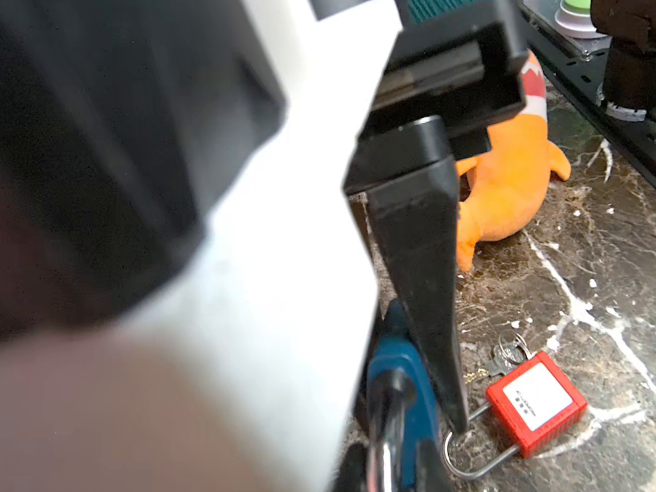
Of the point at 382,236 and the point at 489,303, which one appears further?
the point at 489,303

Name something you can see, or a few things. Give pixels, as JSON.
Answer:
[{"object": "key ring", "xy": [508, 349]}]

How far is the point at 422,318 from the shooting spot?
0.103 meters

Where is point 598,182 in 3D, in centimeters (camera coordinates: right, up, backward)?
(24.2, 5.3, -33.4)

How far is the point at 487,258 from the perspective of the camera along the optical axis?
32.6 centimetres

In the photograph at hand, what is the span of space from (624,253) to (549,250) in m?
0.055

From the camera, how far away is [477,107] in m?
0.100

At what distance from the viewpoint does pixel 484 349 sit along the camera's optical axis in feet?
0.926

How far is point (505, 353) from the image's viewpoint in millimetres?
273

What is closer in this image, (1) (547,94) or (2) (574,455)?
(2) (574,455)

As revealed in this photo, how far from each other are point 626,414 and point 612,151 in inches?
9.16

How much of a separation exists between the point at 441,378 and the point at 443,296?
0.081 ft

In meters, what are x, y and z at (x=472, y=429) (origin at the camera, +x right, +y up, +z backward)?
(0.092, -0.108, -0.256)

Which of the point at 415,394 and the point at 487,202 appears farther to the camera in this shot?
the point at 487,202

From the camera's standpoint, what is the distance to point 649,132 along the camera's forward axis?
0.336 m

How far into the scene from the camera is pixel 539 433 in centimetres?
22.3

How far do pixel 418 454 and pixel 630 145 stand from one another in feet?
1.259

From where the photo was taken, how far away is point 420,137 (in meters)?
0.086
